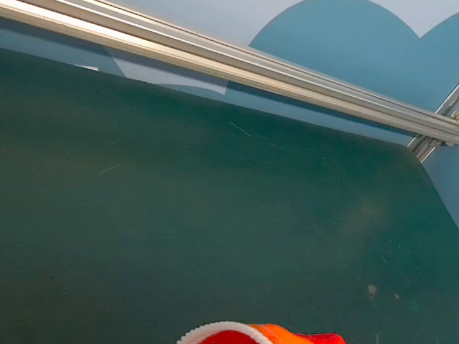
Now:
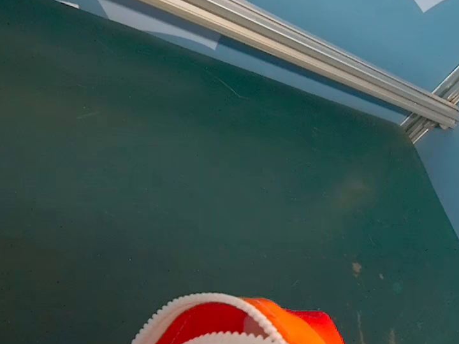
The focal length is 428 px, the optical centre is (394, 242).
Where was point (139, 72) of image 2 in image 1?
[156, 123]
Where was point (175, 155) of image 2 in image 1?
[192, 197]
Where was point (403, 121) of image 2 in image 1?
[410, 143]
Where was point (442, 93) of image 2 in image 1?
[445, 112]
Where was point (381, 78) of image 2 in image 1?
[384, 104]
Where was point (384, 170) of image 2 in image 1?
[393, 191]
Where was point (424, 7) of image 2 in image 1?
[420, 33]
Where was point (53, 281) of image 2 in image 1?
[87, 327]
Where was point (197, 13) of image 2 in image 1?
[205, 64]
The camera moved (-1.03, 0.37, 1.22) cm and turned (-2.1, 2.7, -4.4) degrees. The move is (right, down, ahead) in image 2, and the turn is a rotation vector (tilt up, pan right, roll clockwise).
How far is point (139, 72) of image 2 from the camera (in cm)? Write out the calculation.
In image 1: (156, 123)
Lens distortion: small, but non-square pixels can throw off triangulation
Depth by eye: about 42.7 cm
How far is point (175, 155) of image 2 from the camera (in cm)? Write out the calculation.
In image 1: (192, 197)
Lens distortion: small, but non-square pixels can throw off triangulation
Depth by eye: about 41.0 cm
